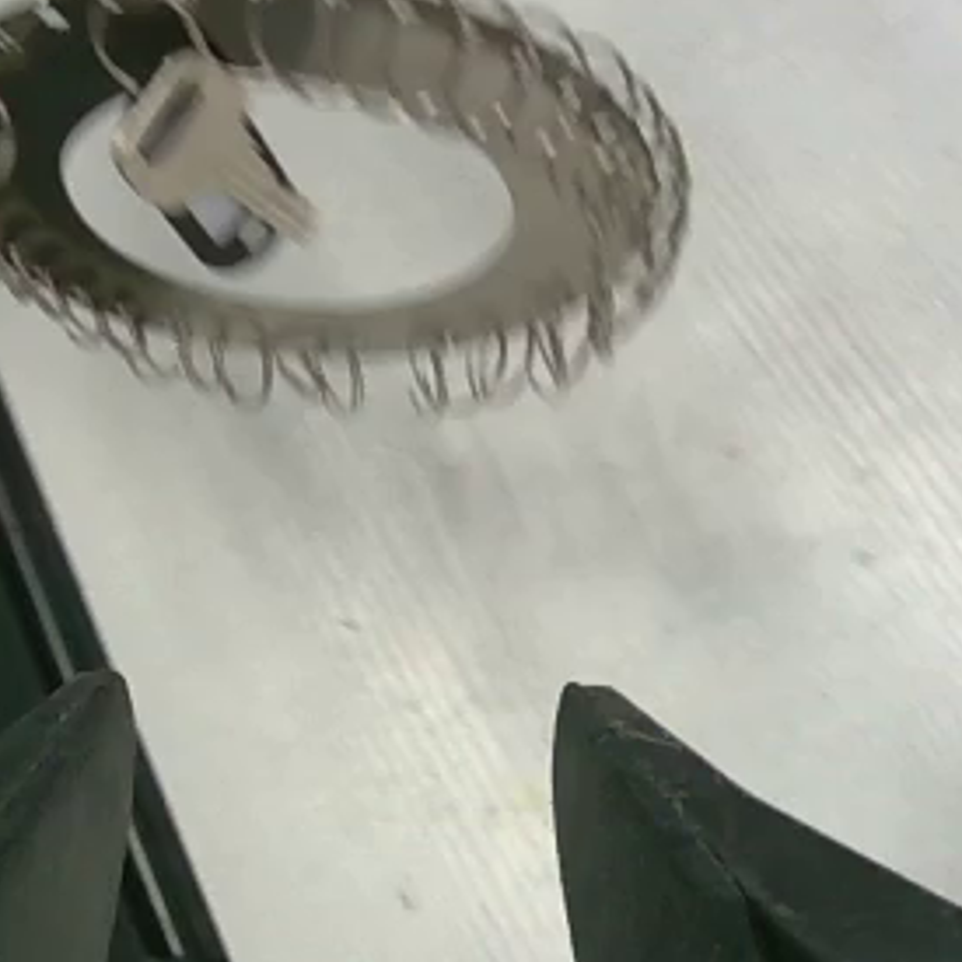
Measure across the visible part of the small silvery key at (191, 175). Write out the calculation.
Physical span ≈ 1.9 cm
Endpoints: (149, 200), (252, 140)
Span in pixels = √((252 - 149)² + (200 - 140)²) = 119 px
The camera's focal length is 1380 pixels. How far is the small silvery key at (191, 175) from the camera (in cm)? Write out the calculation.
Depth = focal length · physical span / span in pixels = 1380 · 1.9 / 119 = 22.0 cm
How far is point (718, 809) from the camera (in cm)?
10.4
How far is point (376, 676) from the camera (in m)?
0.394
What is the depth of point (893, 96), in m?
0.370
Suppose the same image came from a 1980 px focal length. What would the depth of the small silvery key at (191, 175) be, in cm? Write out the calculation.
Depth = focal length · physical span / span in pixels = 1980 · 1.9 / 119 = 31.6 cm
